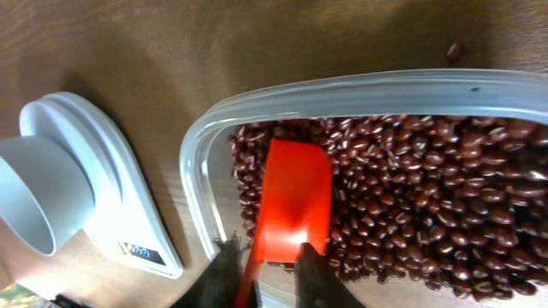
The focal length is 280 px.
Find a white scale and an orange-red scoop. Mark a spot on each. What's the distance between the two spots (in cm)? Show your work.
White scale: at (62, 118), depth: about 24.6 cm
Orange-red scoop: at (295, 204), depth: about 11.2 cm
Offset in the image plane: about 20.4 cm
Depth offset = 24.6 - 11.2 = 13.4 cm
Straight-line distance = sqrt(offset in the image plane^2 + depth offset^2) = sqrt(20.4^2 + 13.4^2) = 24.4 cm
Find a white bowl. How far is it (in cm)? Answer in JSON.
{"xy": [46, 196], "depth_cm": 22.5}
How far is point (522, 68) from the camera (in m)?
0.119
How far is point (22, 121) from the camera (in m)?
0.279
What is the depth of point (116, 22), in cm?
22.1
